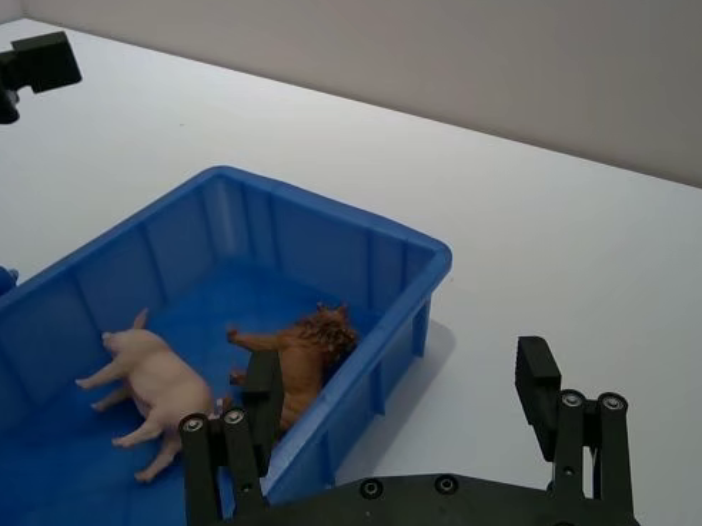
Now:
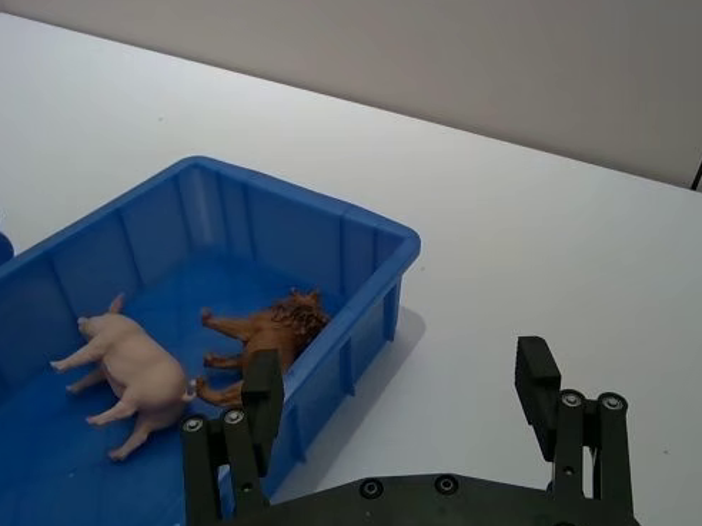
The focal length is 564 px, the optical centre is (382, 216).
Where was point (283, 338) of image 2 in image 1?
[310, 356]
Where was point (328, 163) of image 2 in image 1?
[352, 169]
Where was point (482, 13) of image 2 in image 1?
[509, 14]
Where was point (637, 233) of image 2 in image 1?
[672, 241]
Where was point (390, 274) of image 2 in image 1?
[421, 290]
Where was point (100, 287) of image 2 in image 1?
[124, 301]
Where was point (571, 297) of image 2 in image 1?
[606, 309]
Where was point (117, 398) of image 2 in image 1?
[143, 418]
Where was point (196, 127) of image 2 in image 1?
[217, 133]
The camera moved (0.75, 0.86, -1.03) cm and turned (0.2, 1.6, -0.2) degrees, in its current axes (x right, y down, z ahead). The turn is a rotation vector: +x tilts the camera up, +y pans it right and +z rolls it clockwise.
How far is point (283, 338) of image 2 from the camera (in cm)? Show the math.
Same point in image 1: (310, 356)
Lens distortion: small
With the camera's turn undone = (310, 356) rotated by (-0.2, -1.6, 0.2) degrees = (293, 358)
Shift in y = 358 - 338 = 20 px
Pixels from centre = 358 - 216 = 142 px
Depth = (focal length · move down - pixels from centre · move ahead) / shift = (564 · 0.86 - 142 · (-1.03)) / 20 = (485.04 - (-146.26)) / 20 = 631.3 / 20 = 31.6 cm
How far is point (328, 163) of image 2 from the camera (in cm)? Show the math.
Same point in image 1: (352, 169)
Lens distortion: small
With the camera's turn undone = (352, 169) rotated by (-0.2, -1.6, 0.2) degrees = (336, 171)
Shift in x = 336 - 328 = 8 px, too small to triangulate
Estimated depth ≈ 52.5 cm
